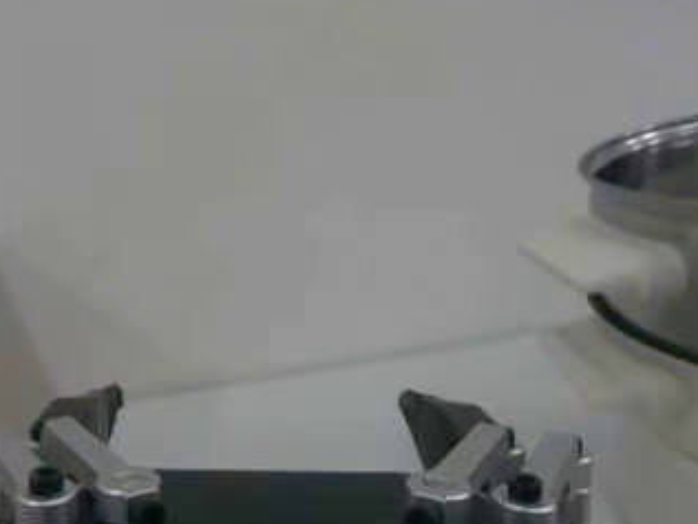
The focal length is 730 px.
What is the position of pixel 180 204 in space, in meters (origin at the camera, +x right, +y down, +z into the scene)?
(-0.163, -0.055, 0.682)

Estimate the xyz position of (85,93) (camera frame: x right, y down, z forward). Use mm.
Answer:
(-248, -157, 647)

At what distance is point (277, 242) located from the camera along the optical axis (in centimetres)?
69.9

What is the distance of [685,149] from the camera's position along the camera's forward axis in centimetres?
48.9

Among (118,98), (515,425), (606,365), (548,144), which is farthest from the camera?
(548,144)

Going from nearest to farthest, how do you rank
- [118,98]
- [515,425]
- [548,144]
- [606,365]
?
[606,365], [515,425], [118,98], [548,144]

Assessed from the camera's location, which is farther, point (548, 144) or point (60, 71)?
point (548, 144)

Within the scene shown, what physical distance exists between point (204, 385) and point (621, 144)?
448 millimetres

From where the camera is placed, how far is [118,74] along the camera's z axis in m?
0.645

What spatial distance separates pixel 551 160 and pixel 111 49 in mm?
420

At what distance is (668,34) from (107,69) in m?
0.507

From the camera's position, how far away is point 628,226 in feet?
1.191

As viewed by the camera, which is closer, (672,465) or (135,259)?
(672,465)

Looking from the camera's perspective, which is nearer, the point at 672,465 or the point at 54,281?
the point at 672,465

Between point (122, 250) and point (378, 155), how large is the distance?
0.263 metres

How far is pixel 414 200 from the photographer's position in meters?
0.701

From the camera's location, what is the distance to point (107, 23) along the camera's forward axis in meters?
0.633

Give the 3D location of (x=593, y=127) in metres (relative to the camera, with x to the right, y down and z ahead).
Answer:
(0.219, -0.124, 0.699)

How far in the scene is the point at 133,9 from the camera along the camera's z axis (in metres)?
0.633

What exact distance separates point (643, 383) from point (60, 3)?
55.9 cm

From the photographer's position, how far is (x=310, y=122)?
674 mm

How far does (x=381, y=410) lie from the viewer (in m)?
0.647

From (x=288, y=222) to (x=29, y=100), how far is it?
271mm
